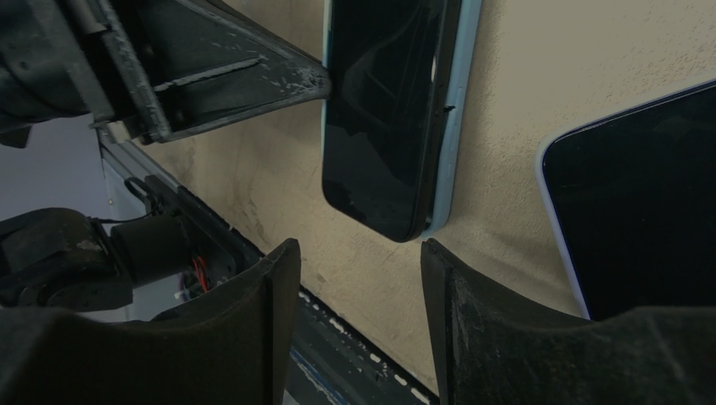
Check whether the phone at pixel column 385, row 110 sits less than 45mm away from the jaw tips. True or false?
false
